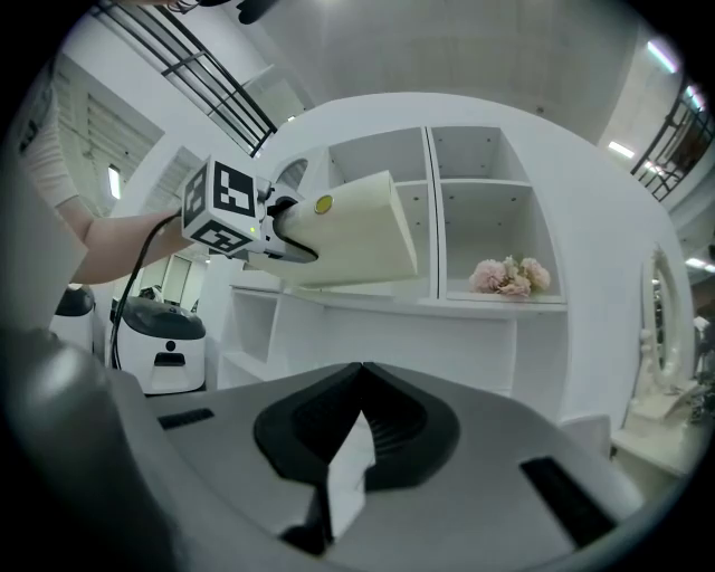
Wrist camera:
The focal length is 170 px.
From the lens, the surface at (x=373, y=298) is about 35.9 cm away.
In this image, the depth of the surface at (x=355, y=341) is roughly 57.7 cm.
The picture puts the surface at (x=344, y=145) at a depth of 57.7 cm.
